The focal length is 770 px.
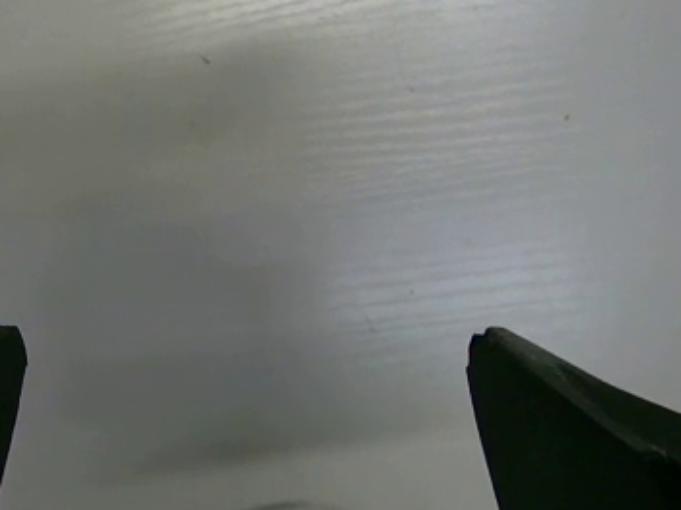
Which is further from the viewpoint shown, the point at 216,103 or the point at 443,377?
the point at 443,377

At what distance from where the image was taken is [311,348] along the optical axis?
0.843 feet

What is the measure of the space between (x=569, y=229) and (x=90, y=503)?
0.188 meters

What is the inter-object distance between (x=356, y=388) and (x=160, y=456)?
0.072 metres

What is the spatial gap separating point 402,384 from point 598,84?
115 millimetres

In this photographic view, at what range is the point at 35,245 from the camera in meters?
0.237

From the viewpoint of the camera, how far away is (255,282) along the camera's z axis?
24.9 centimetres

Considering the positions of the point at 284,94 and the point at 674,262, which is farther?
the point at 674,262

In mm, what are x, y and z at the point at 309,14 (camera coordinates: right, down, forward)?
(-10, -73, 229)

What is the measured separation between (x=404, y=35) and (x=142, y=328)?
125mm

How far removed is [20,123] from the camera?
0.227 m

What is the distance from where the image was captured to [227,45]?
229 mm

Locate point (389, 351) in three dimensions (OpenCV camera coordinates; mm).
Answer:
(16, 32, 260)

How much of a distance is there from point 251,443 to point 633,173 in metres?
0.154

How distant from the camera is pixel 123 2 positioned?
222 millimetres

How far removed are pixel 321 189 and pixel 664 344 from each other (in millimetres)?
129

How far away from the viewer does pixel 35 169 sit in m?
0.231

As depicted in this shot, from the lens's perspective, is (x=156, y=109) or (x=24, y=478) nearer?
(x=156, y=109)

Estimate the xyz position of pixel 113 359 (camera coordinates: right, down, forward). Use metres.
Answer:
(-0.076, 0.035, 0.250)

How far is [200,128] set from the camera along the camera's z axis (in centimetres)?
23.4

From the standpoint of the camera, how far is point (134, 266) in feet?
0.796
